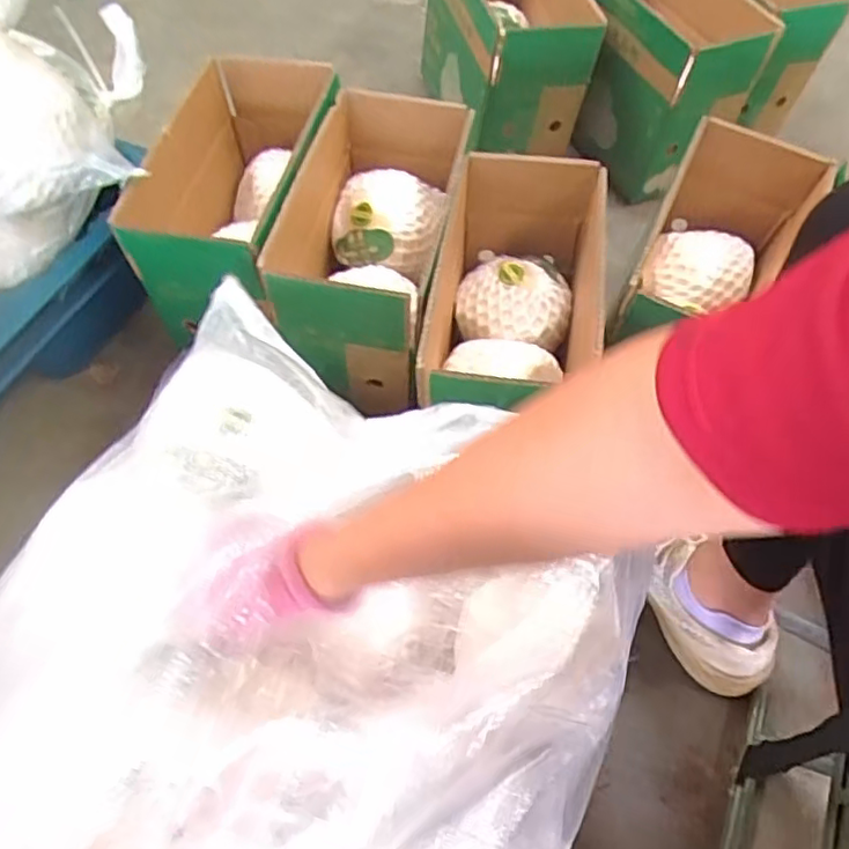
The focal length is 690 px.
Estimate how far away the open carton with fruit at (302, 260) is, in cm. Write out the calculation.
Opposite edges: (420, 97), (356, 408)
Real span ~ 33.1 cm
Span in pixels = sqrt((420 - 356)**2 + (408 - 97)**2) = 318 px
Depth = focal length * real span / span in pixels = 690 * 33.1 / 318 = 71.8 cm
